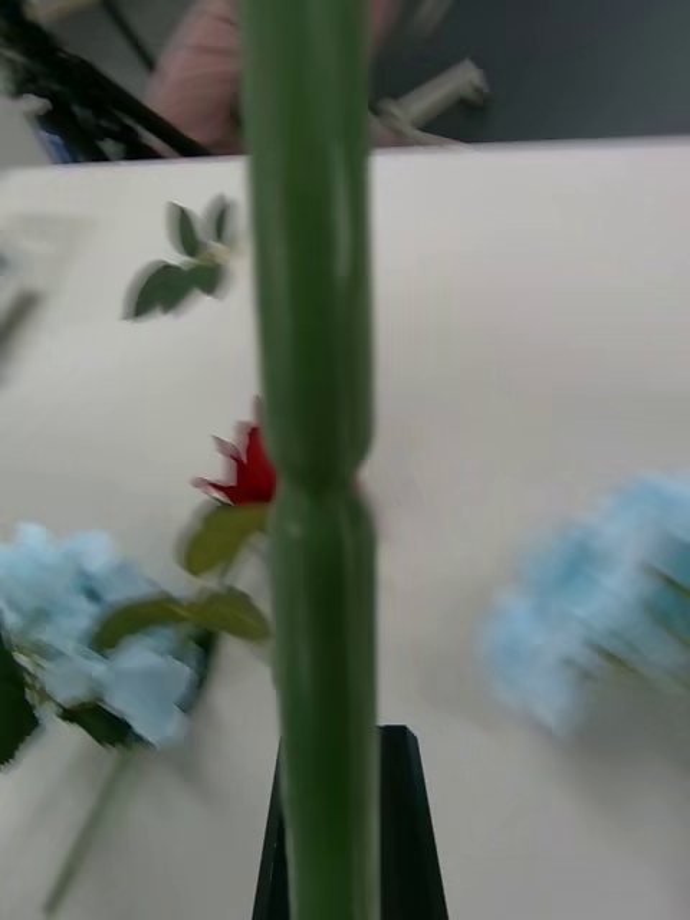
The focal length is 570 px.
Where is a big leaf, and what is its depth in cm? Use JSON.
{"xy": [230, 611], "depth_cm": 30.5}
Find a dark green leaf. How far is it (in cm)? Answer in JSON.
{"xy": [219, 535], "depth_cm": 29.6}
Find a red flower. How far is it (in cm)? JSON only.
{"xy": [250, 475], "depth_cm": 31.0}
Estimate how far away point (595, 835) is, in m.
0.22
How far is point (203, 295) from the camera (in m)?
0.52
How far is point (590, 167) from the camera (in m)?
0.38
